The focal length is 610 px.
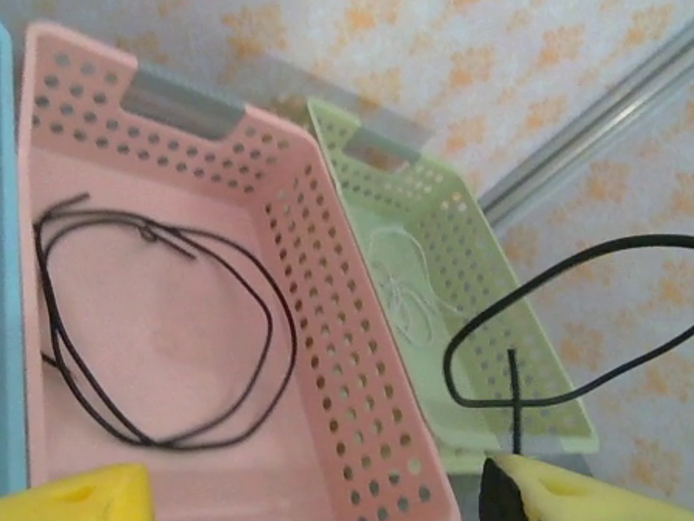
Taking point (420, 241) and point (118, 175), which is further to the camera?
point (420, 241)

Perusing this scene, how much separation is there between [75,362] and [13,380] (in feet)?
0.361

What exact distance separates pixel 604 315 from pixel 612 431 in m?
0.125

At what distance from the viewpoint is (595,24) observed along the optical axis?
595 millimetres

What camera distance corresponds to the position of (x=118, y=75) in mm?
356

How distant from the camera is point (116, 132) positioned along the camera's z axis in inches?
15.22

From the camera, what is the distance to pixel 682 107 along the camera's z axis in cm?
66.3

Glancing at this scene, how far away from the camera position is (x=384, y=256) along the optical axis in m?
0.582

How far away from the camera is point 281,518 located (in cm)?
33.5

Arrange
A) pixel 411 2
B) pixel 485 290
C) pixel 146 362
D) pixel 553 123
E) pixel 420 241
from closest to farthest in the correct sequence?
pixel 146 362 < pixel 411 2 < pixel 485 290 < pixel 420 241 < pixel 553 123

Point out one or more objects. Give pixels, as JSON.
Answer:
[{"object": "coiled black cable", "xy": [281, 340]}, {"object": "held black cable", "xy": [550, 275]}, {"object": "whitish cable", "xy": [397, 278]}]

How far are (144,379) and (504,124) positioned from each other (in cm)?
49.8

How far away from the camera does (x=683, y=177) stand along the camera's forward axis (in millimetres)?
654

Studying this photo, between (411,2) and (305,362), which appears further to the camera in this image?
(411,2)

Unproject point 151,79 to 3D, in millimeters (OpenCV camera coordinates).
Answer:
(-120, -111, 367)

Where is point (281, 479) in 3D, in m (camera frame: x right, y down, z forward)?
(-0.038, 0.127, 0.350)

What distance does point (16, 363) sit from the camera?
0.665ft
